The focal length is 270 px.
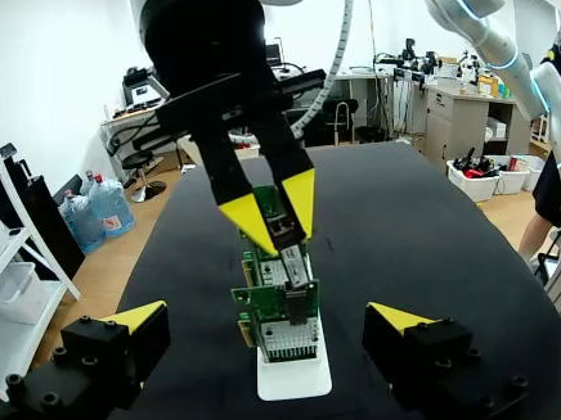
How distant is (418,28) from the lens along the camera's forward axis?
7.587ft

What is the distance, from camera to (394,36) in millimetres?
2409

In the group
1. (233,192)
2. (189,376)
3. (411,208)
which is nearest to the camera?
(233,192)

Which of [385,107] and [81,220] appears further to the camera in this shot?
[385,107]

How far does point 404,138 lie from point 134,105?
2.953 meters

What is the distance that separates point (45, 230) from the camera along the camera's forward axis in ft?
4.062

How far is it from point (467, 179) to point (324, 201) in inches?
62.18

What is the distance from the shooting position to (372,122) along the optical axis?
8.956ft

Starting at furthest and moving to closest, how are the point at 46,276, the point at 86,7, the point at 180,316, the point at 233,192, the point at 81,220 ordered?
the point at 86,7
the point at 81,220
the point at 46,276
the point at 180,316
the point at 233,192

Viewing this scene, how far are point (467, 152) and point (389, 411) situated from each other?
2.134m

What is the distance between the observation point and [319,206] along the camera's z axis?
53.7cm

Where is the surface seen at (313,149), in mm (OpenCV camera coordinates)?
(97, -177, 780)

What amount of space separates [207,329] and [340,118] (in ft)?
6.973

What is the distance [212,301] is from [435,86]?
6.963ft

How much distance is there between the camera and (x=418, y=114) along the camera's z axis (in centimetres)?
214.6

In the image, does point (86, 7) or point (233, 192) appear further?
point (86, 7)

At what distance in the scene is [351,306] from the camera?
13.16 inches

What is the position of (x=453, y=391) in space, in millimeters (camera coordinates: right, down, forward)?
(44, 45, 46)

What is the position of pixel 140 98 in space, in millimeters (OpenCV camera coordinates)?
(-1527, -1242, 2521)

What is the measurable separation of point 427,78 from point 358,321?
2.161 metres

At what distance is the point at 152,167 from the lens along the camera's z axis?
2854 millimetres

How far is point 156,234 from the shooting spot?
1.698 ft

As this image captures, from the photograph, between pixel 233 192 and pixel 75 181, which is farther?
pixel 75 181
